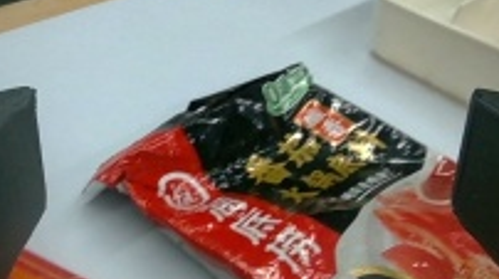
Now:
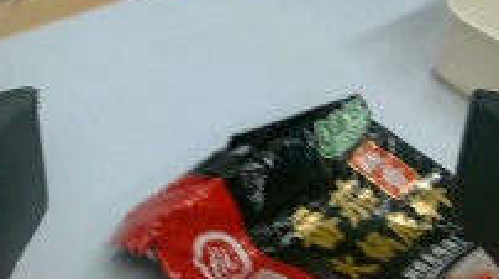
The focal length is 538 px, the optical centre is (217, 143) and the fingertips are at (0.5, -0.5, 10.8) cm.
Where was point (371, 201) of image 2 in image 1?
[314, 148]
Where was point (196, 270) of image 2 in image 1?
[161, 200]
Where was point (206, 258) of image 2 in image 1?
[169, 191]
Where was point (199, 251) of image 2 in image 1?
[163, 186]
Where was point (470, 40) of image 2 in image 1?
[397, 17]
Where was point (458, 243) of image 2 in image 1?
[388, 174]
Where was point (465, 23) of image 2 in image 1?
[391, 2]
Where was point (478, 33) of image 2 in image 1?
[402, 10]
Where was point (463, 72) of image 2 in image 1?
[396, 48]
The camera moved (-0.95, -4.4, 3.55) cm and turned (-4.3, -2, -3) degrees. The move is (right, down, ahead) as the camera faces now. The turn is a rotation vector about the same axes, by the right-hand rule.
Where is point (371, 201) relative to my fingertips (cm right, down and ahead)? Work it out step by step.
In image 1: (314, 148)
Lens distortion: small
Corrected for the turn = (314, 148) rotated by (4.3, 2, 3) degrees = (334, 113)
Disparity in y = 113 - 201 = -88 px
Pixels from centre = 113 - 143 = -30 px
Depth = (focal length * move down - pixels from centre * move ahead) / disparity = (538 * (-4.4) - (-30) * 3.55) / (-88) = (-2367.2 - (-106.5)) / (-88) = -2260.7 / (-88) = 25.7 cm
Right of the camera = (x - centre x) * depth / focal length = (371 - 217) * 25.7 / 538 = 7.4 cm
Down from the camera = (y - centre y) * depth / focal length = (201 - 143) * 25.7 / 538 = 2.8 cm
From the fingertips = (right, down, depth) - fingertips = (7.4, 2.8, 25.7) - (0.5, -0.5, 10.8) = (6.9, 3.3, 14.9) cm
Would closing now pinch that exact spot? no
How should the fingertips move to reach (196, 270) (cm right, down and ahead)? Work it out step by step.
In image 1: (161, 200)
Lens distortion: small
Corrected for the turn = (161, 200) rotated by (4.3, 2, 3) degrees = (178, 157)
Disparity in y = 157 - 270 = -113 px
Pixels from centre = 157 - 143 = 14 px
Depth = (focal length * move down - pixels from centre * move ahead) / disparity = (538 * (-4.4) - 14 * 3.55) / (-113) = (-2367.2 - 49.7) / (-113) = -2416.9 / (-113) = 21.4 cm
Right of the camera = (x - centre x) * depth / focal length = (196 - 217) * 21.4 / 538 = -0.8 cm
Down from the camera = (y - centre y) * depth / focal length = (270 - 143) * 21.4 / 538 = 5.1 cm
From the fingertips = (right, down, depth) - fingertips = (-0.8, 5.1, 21.4) - (0.5, -0.5, 10.8) = (-1.3, 5.6, 10.6) cm
Would closing now pinch that exact spot? no
